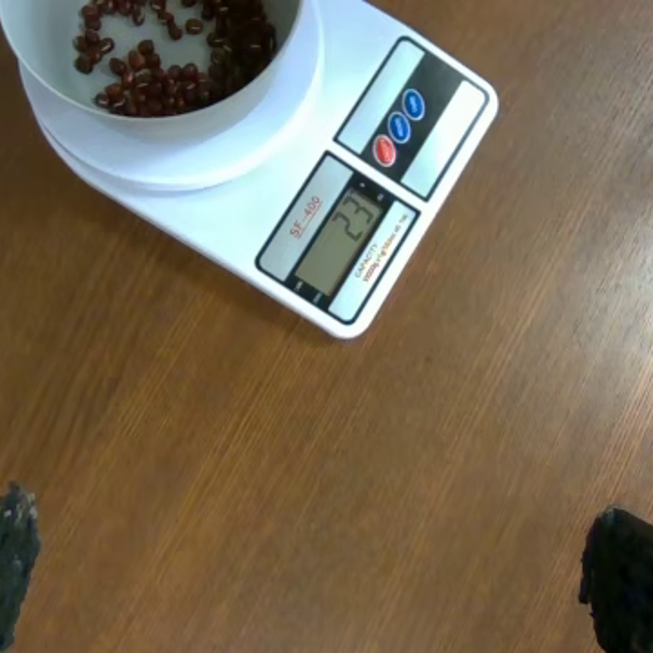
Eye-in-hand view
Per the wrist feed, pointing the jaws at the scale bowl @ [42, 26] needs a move up.
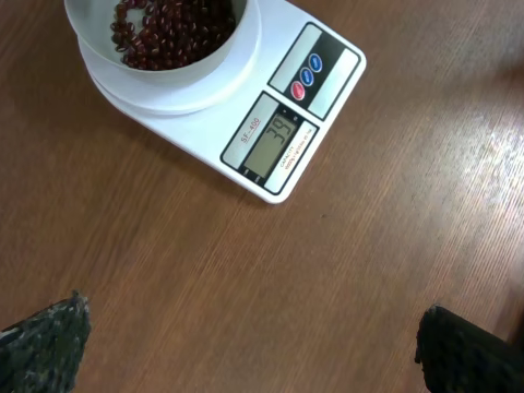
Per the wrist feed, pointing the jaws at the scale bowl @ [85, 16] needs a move up.
